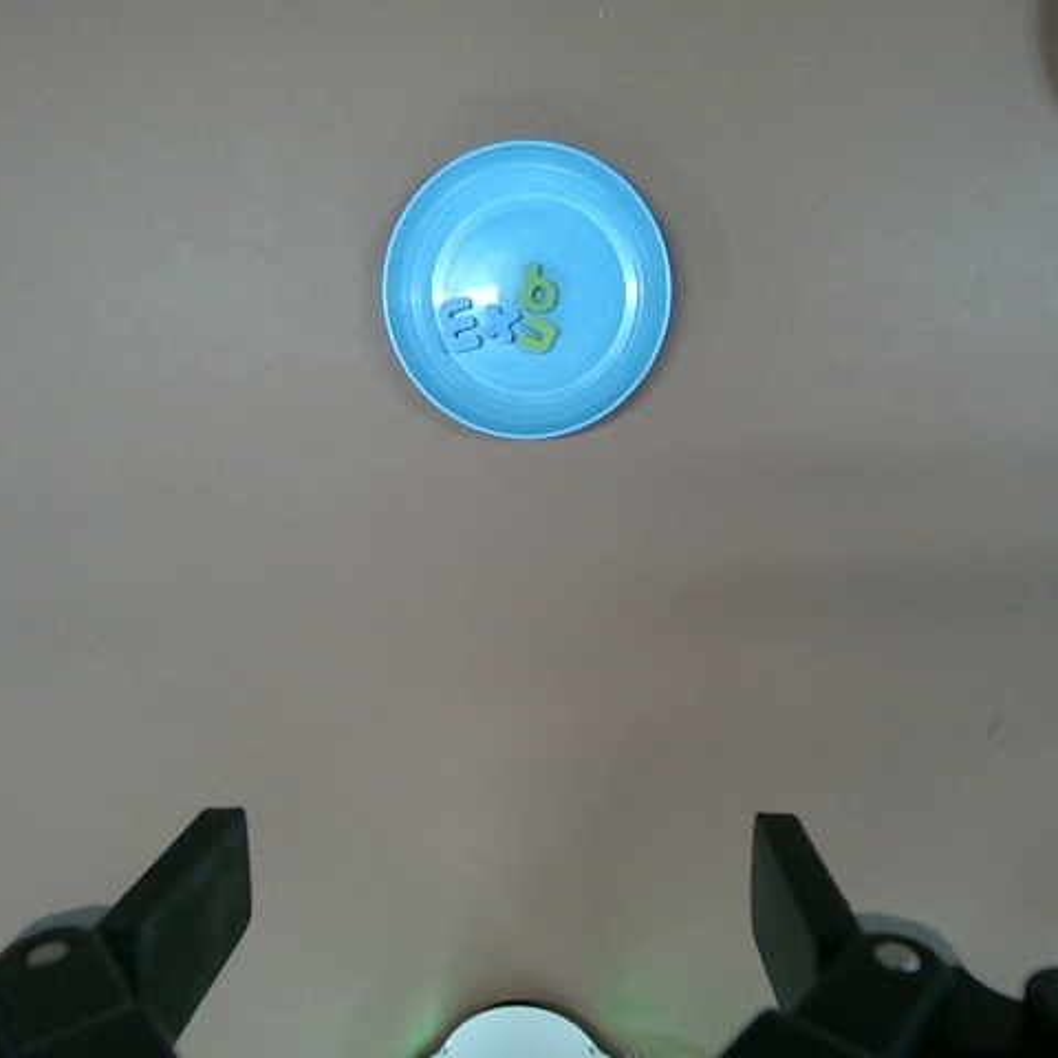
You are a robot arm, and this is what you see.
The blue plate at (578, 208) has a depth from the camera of 58.9 centimetres.
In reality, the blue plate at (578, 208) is 20.2 centimetres wide.
